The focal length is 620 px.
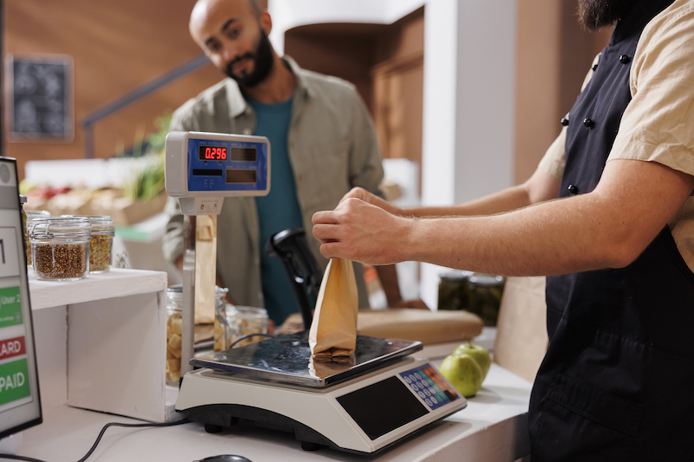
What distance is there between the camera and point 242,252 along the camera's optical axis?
6.77 ft

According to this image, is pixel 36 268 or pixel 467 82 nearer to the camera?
pixel 36 268

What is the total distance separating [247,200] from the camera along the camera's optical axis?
6.68 feet

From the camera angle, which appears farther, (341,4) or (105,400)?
(341,4)

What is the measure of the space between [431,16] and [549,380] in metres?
2.29

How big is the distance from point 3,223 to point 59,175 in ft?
15.7

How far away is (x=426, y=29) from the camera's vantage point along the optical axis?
9.81 feet

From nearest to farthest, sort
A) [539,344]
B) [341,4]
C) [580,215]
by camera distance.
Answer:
[580,215], [539,344], [341,4]

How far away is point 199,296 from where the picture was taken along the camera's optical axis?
102 centimetres

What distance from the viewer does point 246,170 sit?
102cm

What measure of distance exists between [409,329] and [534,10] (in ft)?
6.59

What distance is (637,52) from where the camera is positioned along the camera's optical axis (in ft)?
2.73

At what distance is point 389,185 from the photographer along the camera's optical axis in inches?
134

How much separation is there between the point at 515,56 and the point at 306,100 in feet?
3.76

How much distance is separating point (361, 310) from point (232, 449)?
25.5 inches

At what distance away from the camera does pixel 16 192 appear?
727 mm

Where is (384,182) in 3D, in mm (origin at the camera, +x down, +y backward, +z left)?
(-270, -3453, -210)

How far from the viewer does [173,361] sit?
3.53ft

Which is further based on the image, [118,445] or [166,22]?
[166,22]

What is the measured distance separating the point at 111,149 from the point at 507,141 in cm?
552

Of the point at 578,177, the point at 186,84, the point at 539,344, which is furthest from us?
the point at 186,84

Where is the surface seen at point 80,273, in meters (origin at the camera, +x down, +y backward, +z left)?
(0.06, -0.89, 0.38)

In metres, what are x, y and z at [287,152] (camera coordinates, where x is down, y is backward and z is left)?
(-0.27, -2.13, 0.20)
